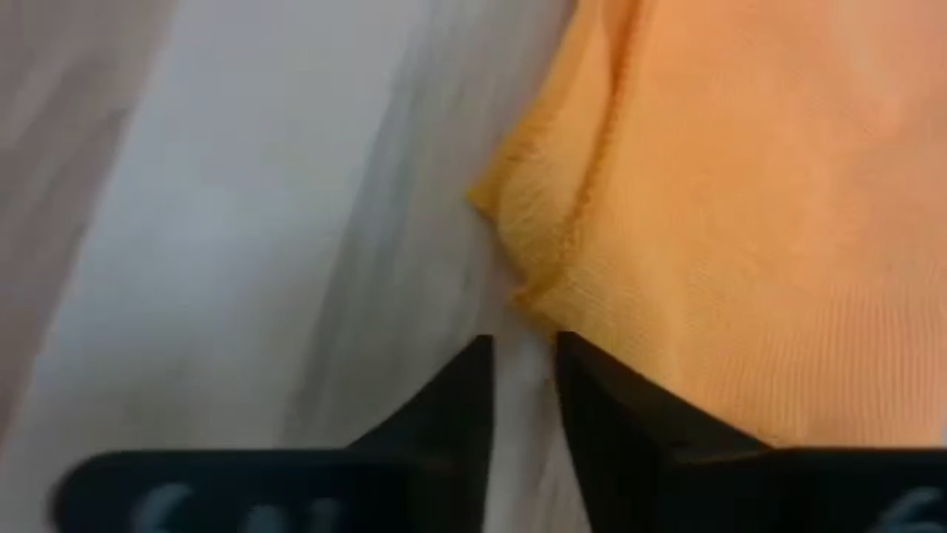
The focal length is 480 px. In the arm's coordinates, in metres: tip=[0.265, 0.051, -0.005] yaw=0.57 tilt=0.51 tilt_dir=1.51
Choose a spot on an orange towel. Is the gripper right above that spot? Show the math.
Orange towel: at (712, 191)
Where the gripper would land: (513, 353)
Gap right in the picture ≈ 0.052 m
Gap up in the picture ≈ 0.040 m
Picture right, in the arm's axes = (cos(yaw), sin(yaw)) = (cos(0.57), sin(0.57)) = (0.842, 0.540)
Picture up, in the arm's axes = (-sin(yaw), cos(yaw)) = (-0.540, 0.842)
Move = gap right × picture right + gap up × picture up = 0.052 × (0.842, 0.540) + 0.040 × (-0.540, 0.842) = (0.022, 0.062) m
Target = tip + move = (0.265, 0.051) + (0.022, 0.062) = (0.287, 0.113) m
Length of the move = √(0.022² + 0.062²) = 0.066 m
Lined up (within 0.02 m)? 0.066 ≥ 0.02, so no
